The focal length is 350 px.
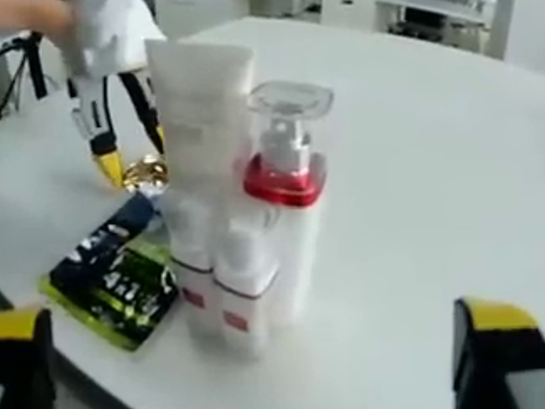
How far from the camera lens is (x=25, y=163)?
1.276 ft

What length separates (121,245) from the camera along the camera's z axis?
291mm

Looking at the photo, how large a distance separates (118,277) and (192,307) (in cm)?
9.3

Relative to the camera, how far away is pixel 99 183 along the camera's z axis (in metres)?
0.36

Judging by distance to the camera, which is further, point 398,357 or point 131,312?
point 131,312

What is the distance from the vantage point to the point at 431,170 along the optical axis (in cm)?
39.9

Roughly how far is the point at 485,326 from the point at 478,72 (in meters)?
0.89

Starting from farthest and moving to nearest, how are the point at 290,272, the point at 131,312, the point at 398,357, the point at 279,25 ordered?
the point at 279,25 → the point at 131,312 → the point at 398,357 → the point at 290,272

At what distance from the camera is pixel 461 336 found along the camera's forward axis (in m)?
0.09

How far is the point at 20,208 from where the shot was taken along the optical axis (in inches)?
12.59

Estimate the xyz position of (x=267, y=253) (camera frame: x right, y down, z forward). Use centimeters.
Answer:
(-0.2, 2.4, 16.8)

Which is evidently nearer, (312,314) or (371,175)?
(312,314)

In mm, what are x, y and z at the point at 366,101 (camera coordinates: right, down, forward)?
(159, -169, 557)

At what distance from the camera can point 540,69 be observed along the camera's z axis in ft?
6.34

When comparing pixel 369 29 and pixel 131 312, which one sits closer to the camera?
pixel 131 312

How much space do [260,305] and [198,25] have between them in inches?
114.52

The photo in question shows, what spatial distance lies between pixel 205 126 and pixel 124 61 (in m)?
0.14

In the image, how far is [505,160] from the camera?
1.385 feet

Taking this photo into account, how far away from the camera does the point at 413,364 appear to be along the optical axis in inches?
8.47

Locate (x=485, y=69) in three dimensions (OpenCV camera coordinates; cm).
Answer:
(59.4, -34.5, 78.7)

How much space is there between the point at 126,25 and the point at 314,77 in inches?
17.98

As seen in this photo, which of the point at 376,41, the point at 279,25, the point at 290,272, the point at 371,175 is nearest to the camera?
the point at 290,272

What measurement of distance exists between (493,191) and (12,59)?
7.642ft
